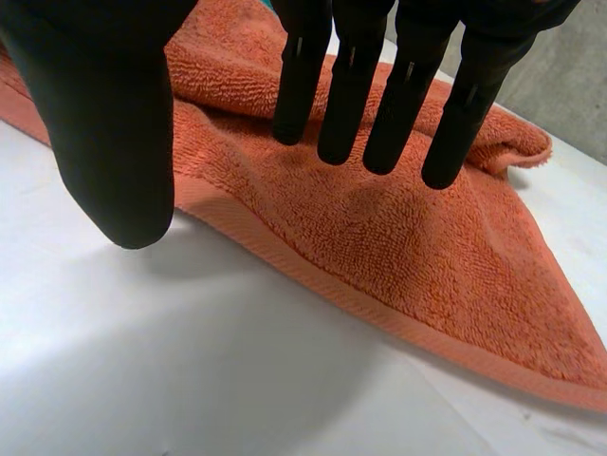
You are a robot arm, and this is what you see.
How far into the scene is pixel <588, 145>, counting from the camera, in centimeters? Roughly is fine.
Looks like 51 centimeters.
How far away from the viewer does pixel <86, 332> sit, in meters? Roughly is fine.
The camera is 0.13 meters from pixel <86, 332>.
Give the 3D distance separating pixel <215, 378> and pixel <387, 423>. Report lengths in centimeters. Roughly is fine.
roughly 7 centimeters
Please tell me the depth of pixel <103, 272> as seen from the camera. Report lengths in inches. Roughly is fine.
About 6 inches from the camera.
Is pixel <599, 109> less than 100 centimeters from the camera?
yes
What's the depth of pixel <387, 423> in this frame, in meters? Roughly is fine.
About 0.14 meters from the camera.
